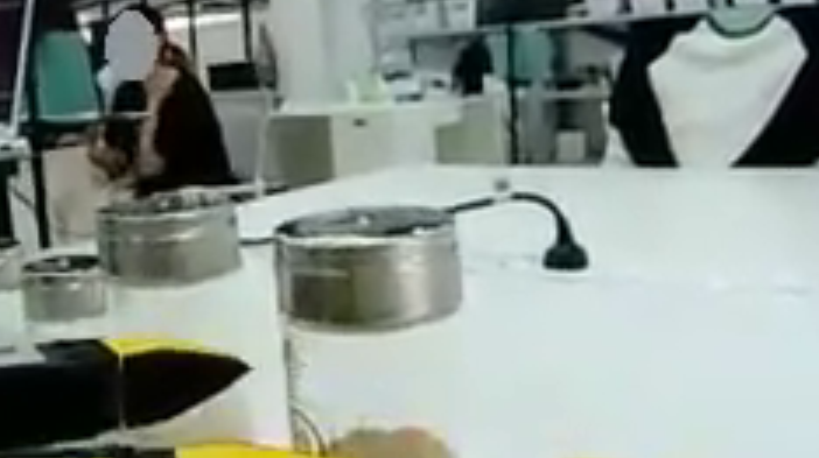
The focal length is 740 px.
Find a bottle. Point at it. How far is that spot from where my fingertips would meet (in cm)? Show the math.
Where the fingertips would meet: at (397, 445), depth ~ 12.8 cm
Bottle: at (379, 442), depth ~ 19.6 cm
Forward = object depth - fingertip depth = 19.6 - 12.8 = 6.8 cm
Right of the fingertips ~ 0.1 cm
Down from the fingertips ~ 2.9 cm
Total distance = sqrt(forward**2 + right**2 + down**2) = sqrt(6.8**2 + 0.1**2 + 2.9**2) = 7.4 cm
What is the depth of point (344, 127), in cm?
376.5
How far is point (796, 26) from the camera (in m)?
1.027
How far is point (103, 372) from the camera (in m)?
0.204
